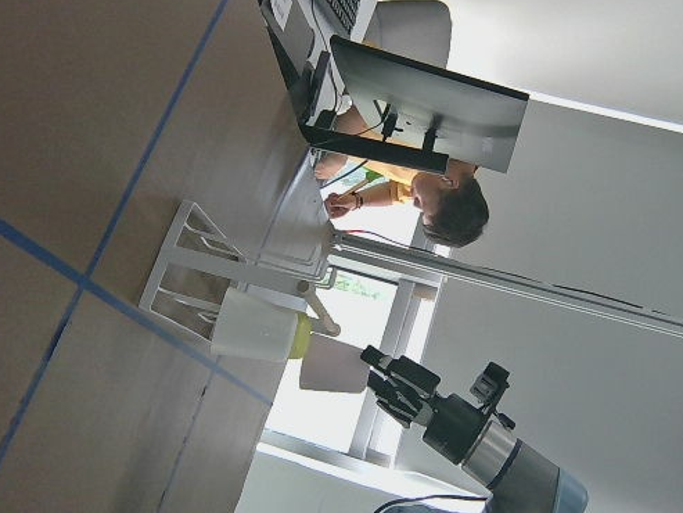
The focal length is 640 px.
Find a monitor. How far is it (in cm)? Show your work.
Pixel: (467, 118)
Opposite edges: (344, 82), (517, 134)
Size in pixels = sqrt((517 - 344)**2 + (134 - 82)**2) = 181 px
True size ~ 31.1 cm
Depth = focal length * true size / size in pixels = 640 * 31.1 / 181 = 110.0 cm
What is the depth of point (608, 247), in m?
2.676
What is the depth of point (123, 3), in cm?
54.1
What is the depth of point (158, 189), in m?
0.672
